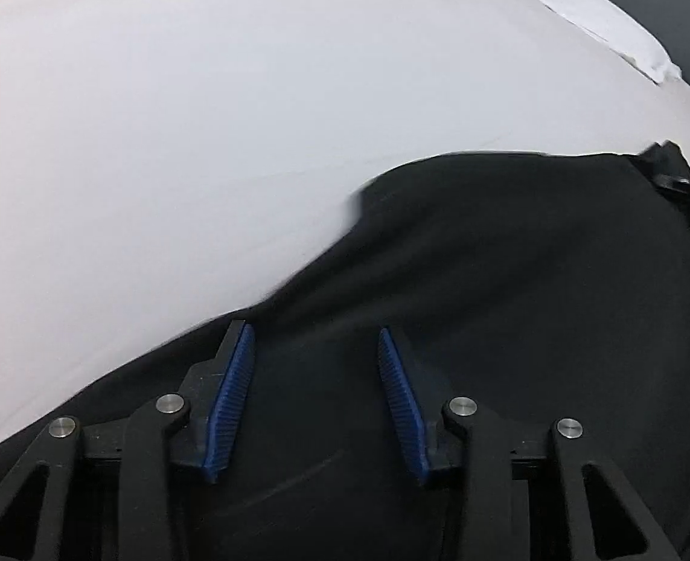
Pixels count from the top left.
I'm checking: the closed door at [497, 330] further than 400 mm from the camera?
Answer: Can't see any closed door.
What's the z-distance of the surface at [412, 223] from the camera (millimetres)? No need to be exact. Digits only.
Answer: 160
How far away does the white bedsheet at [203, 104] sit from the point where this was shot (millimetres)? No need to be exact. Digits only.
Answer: 190
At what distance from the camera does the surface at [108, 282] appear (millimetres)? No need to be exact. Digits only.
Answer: 126
